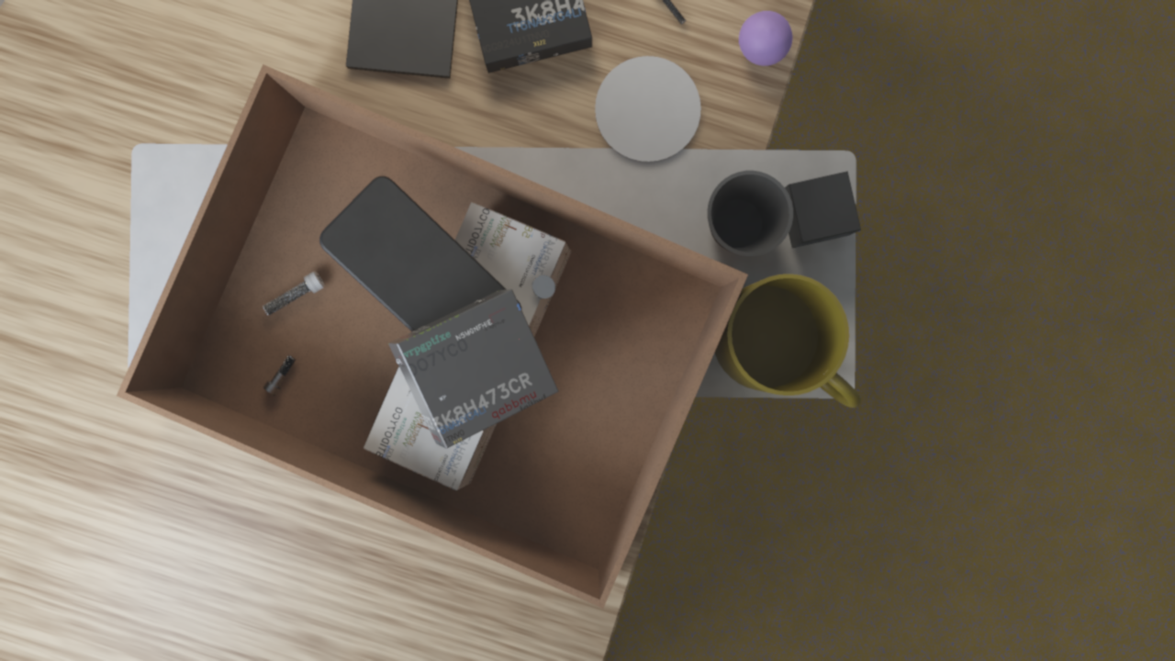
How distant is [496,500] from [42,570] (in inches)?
14.73

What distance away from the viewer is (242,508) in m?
0.959

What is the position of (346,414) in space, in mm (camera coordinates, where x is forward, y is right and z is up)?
(957, -196, -68)

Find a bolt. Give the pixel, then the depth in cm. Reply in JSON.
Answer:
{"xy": [296, 292], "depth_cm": 94.7}

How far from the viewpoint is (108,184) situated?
0.964 metres

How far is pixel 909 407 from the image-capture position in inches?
64.76

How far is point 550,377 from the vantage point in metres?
0.848

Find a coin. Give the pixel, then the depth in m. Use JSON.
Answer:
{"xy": [543, 286], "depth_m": 0.887}

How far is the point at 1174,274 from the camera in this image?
5.409 ft

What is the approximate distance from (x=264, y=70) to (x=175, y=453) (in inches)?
12.85

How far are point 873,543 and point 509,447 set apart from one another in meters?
0.850

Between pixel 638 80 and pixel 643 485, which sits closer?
pixel 643 485

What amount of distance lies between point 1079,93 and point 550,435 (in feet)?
3.568

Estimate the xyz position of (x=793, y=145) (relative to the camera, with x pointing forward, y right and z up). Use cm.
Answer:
(165.2, 29.0, 26.0)

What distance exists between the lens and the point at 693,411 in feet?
5.395

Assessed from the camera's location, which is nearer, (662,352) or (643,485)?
(643,485)

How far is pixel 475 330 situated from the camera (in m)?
0.831

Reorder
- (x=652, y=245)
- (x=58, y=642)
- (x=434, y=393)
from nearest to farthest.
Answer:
(x=434, y=393)
(x=652, y=245)
(x=58, y=642)

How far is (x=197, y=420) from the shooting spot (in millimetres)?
855
